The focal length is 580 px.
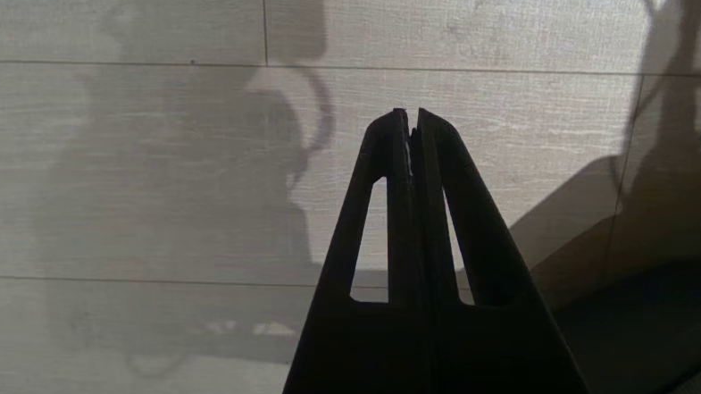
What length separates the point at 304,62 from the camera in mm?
428

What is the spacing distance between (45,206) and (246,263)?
0.570ft

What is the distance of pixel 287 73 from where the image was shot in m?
0.432

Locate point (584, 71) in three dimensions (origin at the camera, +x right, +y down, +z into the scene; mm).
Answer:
(175, -95, 424)

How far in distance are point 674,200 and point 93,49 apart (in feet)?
1.557

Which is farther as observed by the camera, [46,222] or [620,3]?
[46,222]

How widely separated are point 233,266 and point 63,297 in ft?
0.531

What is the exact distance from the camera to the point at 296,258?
1.664ft

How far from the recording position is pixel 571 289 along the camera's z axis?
513 millimetres

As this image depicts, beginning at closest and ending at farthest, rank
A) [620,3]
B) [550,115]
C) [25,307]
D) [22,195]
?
1. [620,3]
2. [550,115]
3. [22,195]
4. [25,307]

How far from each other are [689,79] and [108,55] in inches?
17.23

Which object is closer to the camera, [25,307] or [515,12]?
[515,12]

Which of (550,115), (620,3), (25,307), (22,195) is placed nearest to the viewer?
(620,3)

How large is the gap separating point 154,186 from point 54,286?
14.6 cm

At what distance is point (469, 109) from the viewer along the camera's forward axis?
442 mm

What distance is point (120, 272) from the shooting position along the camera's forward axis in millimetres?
521

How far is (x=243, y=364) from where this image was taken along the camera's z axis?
56.5 cm

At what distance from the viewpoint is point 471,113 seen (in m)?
0.443

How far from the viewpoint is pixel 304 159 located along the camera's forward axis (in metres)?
0.464

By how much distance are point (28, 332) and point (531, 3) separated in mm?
529

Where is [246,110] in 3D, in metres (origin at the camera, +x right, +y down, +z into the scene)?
(-0.080, -0.068, 0.447)

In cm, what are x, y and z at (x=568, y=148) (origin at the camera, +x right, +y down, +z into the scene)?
(17.3, -3.9, 45.4)
